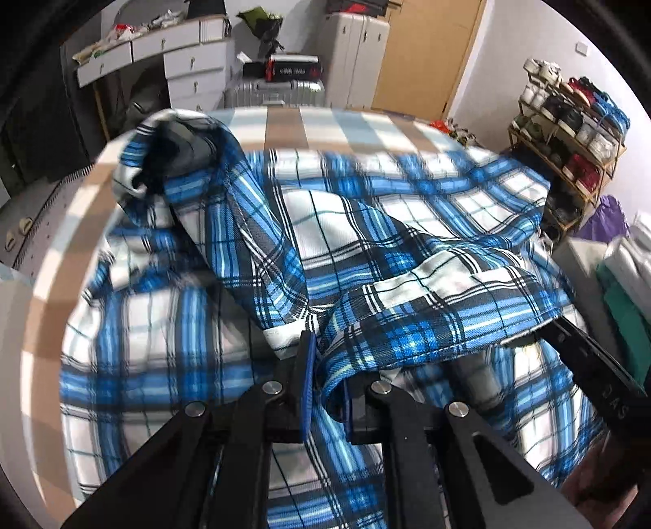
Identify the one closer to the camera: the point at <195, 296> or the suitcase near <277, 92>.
The point at <195, 296>
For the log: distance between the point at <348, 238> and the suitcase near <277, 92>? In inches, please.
~42.2 inches
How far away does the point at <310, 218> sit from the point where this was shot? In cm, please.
~16.7 centimetres
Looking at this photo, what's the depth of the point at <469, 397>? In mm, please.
~148 millimetres
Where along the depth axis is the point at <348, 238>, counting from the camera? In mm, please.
~163 millimetres
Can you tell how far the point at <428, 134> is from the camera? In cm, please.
~43.3 centimetres
